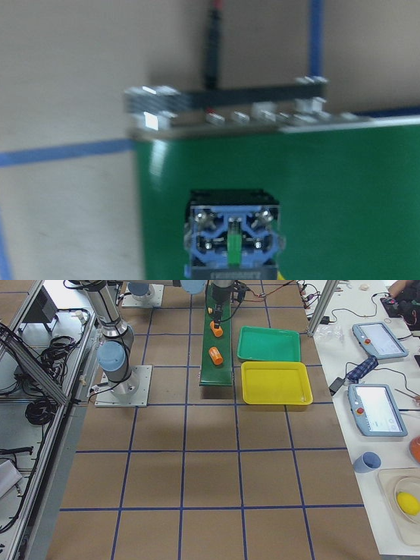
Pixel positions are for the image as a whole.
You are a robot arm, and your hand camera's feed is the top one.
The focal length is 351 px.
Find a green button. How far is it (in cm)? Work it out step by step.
Position in the image: (232, 257)
Edges: (234, 233), (234, 265)
Size in the image = 265 - 233 = 32 px
Physical size ≈ 1.3 cm
Depth = focal length * physical size / size in the image = 351 * 1.3 / 32 = 14.3 cm
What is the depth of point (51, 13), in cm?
21.9
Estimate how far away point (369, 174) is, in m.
0.23
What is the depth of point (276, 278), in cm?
13.5
